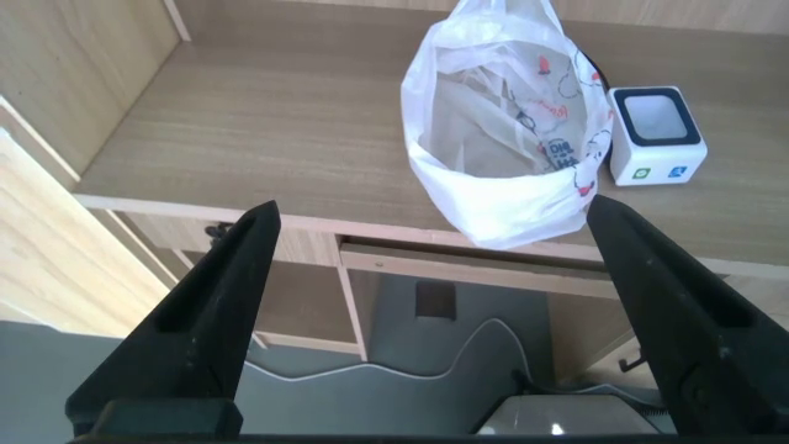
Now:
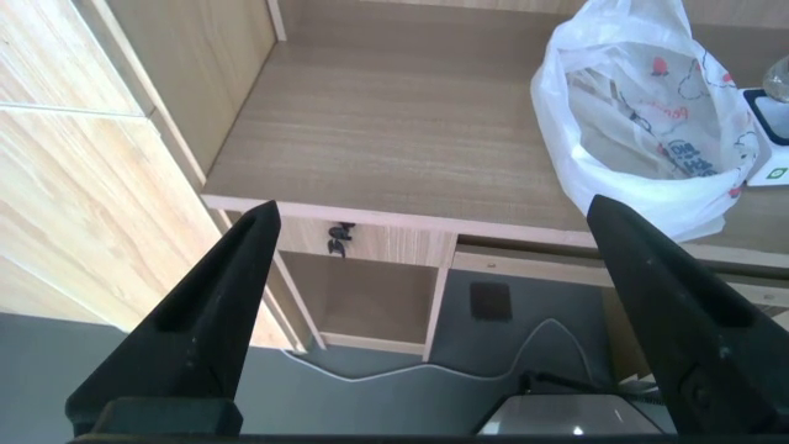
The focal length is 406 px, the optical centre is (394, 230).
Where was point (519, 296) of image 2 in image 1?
[463, 297]
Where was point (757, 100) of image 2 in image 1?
[627, 99]
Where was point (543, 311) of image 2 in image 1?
[486, 311]
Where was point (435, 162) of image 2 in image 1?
[311, 161]
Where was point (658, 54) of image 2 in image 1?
[542, 53]
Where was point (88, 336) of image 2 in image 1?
[33, 336]
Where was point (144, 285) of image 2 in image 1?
[59, 284]
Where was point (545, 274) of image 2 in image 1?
[435, 273]
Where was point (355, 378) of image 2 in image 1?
[295, 377]
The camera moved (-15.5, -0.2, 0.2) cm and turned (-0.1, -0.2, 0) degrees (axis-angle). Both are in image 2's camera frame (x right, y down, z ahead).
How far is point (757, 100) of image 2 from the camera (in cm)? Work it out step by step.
Match in image 1: (627, 99)
Lens distortion: small
Corrected for the turn = (627, 99) rotated by (0.1, 0.2, 0) degrees = (629, 98)
Parallax in x = 629 - 757 = -128 px
Pixels from centre = 629 - 394 = 235 px
Depth = (focal length × move right - pixels from centre × move ahead) / parallax = (406 × (-15.5) - 235 × 0.2) / (-128) = (-6293 - 47) / (-128) = -6340 / (-128) = 49.5 cm
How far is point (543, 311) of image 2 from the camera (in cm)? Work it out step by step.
Match in image 1: (486, 311)
Lens distortion: small
Corrected for the turn = (486, 311) rotated by (0.1, 0.2, 0) degrees = (487, 310)
Parallax in x = 487 - 543 = -56 px
Pixels from centre = 487 - 394 = 93 px
Depth = (focal length × move right - pixels from centre × move ahead) / parallax = (406 × (-15.5) - 93 × 0.2) / (-56) = (-6293 - 18.6) / (-56) = -6311.6 / (-56) = 112.7 cm
